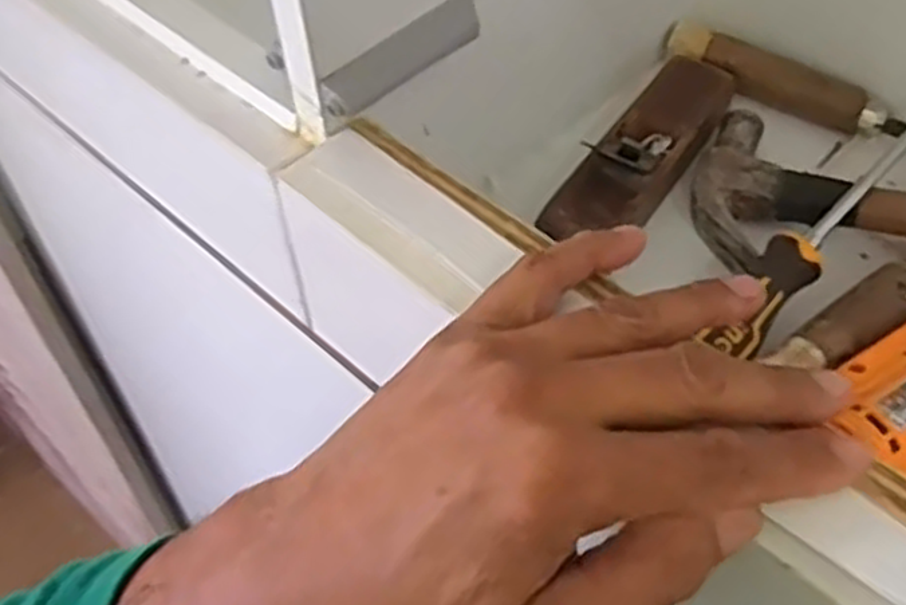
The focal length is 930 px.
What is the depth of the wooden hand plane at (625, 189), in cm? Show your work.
Edges: (704, 62), (558, 240)
Actual span ~ 11.8 cm
Span in pixels = sqrt((704 - 558)**2 + (240 - 62)**2) = 230 px
Distance = focal length * actual span / span in pixels = 930 * 11.8 / 230 = 47.7 cm
